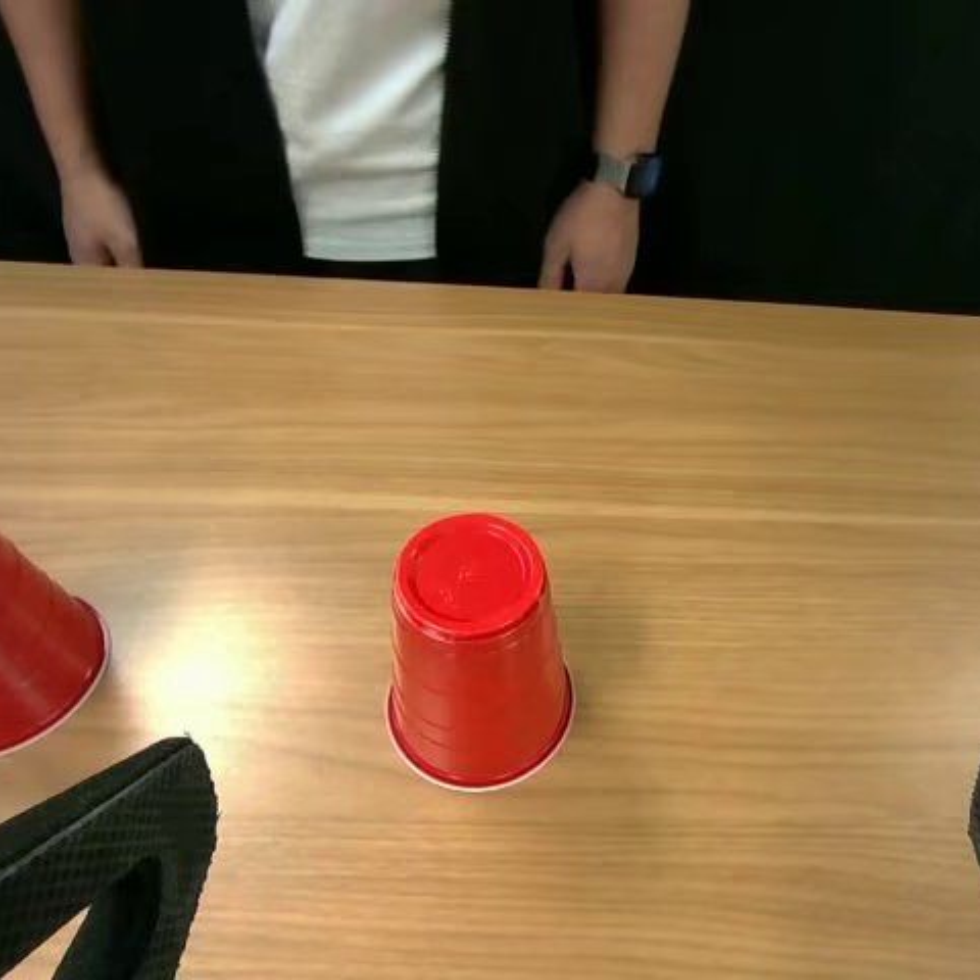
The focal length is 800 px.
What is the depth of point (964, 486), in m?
0.541
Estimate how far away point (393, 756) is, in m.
0.390
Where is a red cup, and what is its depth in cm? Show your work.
Pixel: (482, 703)
Edge pixels: (395, 652), (560, 652)
Size in the image = 560 - 395 = 165 px
True size ≈ 7.3 cm
Depth = focal length * true size / size in the image = 800 * 7.3 / 165 = 35.4 cm
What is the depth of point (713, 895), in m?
0.357
